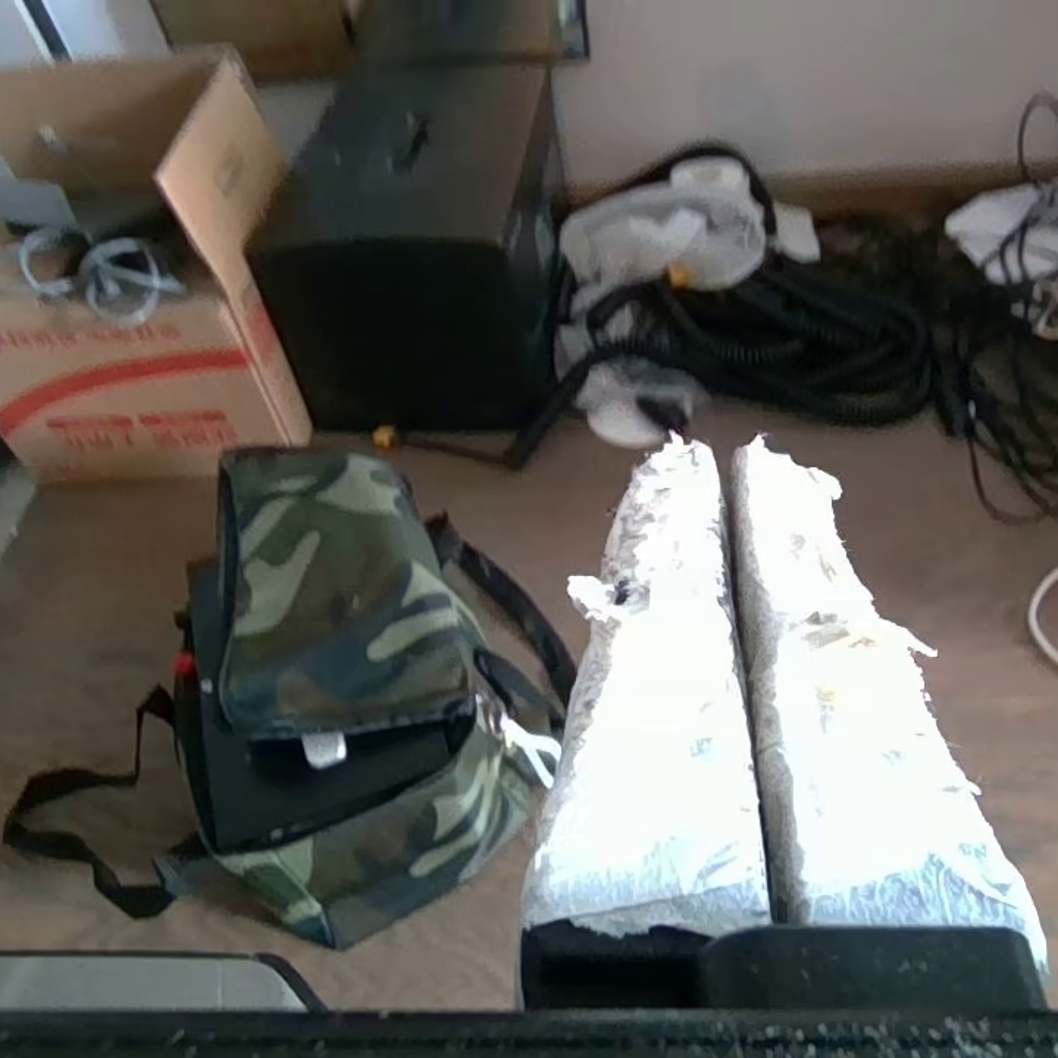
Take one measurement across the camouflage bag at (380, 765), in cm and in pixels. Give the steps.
True size ≈ 28.4 cm
Opposite edges: (184, 646), (504, 841)
Apparent size = √((504 − 184)² + (841 − 646)²) = 375 px
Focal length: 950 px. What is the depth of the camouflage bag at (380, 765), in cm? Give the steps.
Depth = focal length × true size / apparent size = 950 × 28.4 / 375 = 71.9 cm
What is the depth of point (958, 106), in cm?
119.6
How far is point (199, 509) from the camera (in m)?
1.024
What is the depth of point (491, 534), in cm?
97.6
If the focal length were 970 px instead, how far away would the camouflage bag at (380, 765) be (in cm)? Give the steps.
Depth = focal length × true size / apparent size = 970 × 28.4 / 375 = 73.5 cm
